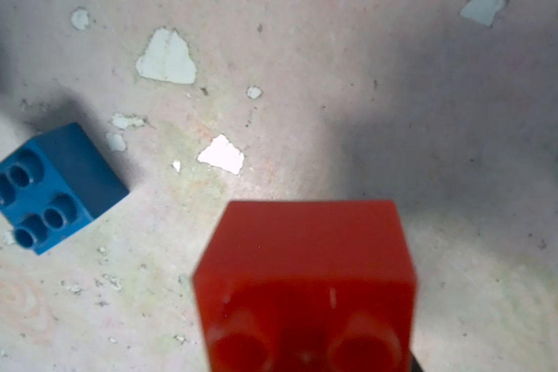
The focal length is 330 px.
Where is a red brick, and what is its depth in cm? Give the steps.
Pixel: (305, 270)
Edges: (198, 314), (413, 314)
Size in pixels = 413 - 198 = 215 px
True size ≈ 3.7 cm
Depth = focal length · true size / size in pixels = 330 · 3.7 / 215 = 5.7 cm
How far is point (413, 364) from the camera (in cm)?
7.4
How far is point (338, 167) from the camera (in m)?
0.116
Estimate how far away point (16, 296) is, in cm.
15.8
